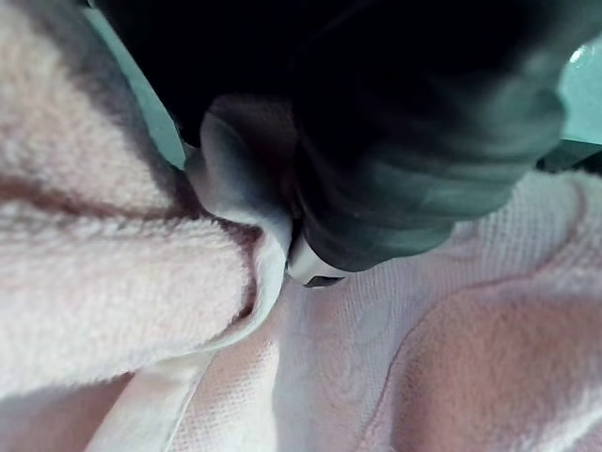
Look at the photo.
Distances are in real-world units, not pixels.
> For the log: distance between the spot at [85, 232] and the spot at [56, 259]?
approx 0.9 cm
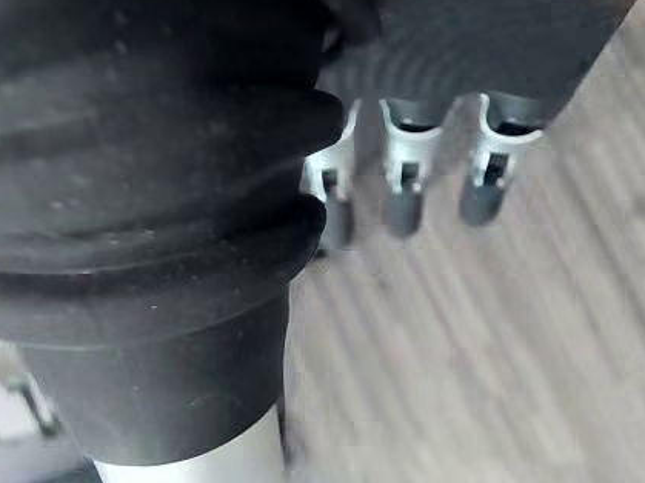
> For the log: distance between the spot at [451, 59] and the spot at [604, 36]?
approx 2.6 cm
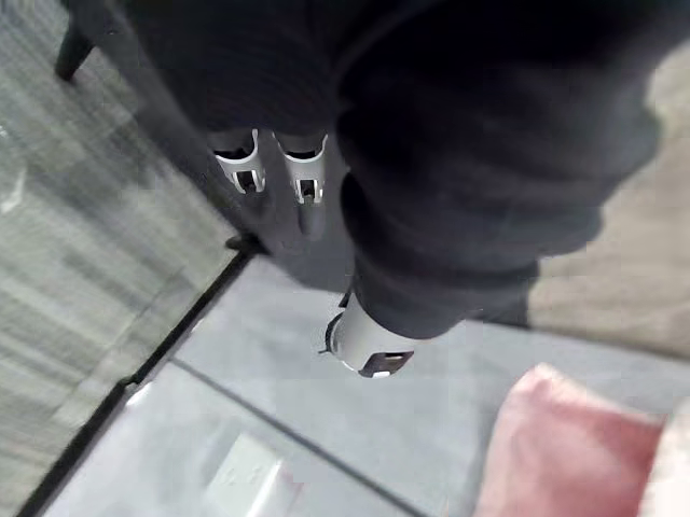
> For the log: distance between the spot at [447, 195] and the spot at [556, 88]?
approx 2.3 cm
